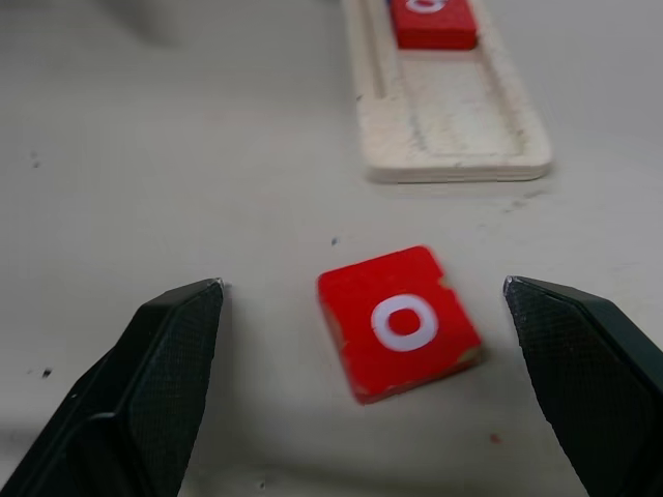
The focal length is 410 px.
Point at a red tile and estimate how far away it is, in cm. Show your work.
Pixel: (401, 328)
Opposite edges: (377, 258), (423, 383)
Apparent span = sqrt((423 - 377)**2 + (383 - 258)**2) = 133 px
Physical span ~ 3.1 cm
Distance = focal length * physical span / apparent span = 410 * 3.1 / 133 = 9.6 cm
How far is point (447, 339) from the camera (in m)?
0.09
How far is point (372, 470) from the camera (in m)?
0.08
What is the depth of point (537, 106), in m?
0.14
